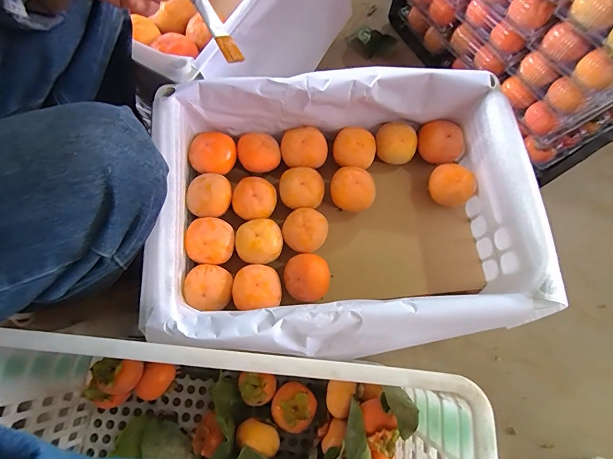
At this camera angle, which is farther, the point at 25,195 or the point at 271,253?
the point at 271,253

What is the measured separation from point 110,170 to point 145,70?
230 mm

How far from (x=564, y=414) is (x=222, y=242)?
0.580 metres

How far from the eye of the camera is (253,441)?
18.00 inches

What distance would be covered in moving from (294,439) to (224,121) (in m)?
0.463

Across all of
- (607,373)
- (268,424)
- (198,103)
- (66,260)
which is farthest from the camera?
(607,373)

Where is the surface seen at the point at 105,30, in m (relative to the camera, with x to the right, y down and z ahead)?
(-0.206, -0.204, 0.353)

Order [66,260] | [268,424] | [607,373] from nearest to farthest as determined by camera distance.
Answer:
1. [66,260]
2. [268,424]
3. [607,373]

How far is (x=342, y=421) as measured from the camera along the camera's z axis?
18.45 inches

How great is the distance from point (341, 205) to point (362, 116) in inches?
4.91

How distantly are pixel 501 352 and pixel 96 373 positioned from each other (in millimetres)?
596

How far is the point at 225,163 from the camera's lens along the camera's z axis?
0.464 metres

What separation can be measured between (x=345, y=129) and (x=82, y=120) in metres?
0.313

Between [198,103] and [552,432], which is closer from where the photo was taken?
[198,103]

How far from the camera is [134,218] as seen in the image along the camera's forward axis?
0.297 meters

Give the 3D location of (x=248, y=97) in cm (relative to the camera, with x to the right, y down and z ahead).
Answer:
(-7.0, -16.1, 42.0)

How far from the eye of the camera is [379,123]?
19.34 inches

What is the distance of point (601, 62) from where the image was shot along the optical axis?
18.37 inches

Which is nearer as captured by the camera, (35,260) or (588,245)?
(35,260)

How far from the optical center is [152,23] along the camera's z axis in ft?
1.518

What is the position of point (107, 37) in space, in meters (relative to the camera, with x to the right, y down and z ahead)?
(-0.212, -0.204, 0.367)

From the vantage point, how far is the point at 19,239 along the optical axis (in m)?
0.259

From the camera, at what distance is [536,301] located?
0.346 meters
